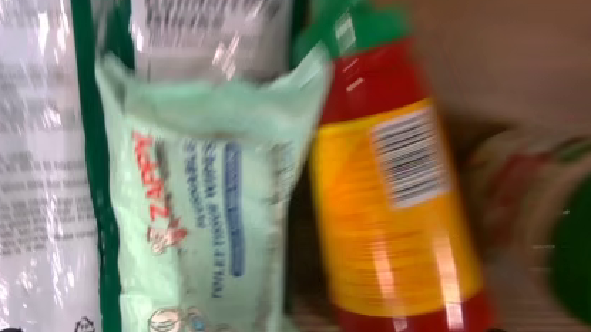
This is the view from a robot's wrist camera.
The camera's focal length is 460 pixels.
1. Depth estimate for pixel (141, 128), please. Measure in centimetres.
~14.0 centimetres
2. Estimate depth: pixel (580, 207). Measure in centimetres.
~15.9 centimetres
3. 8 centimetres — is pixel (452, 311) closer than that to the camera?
No
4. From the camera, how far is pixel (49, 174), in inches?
~6.4 inches
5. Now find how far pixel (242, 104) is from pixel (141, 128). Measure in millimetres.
~32 millimetres
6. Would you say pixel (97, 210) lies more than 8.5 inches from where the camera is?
No
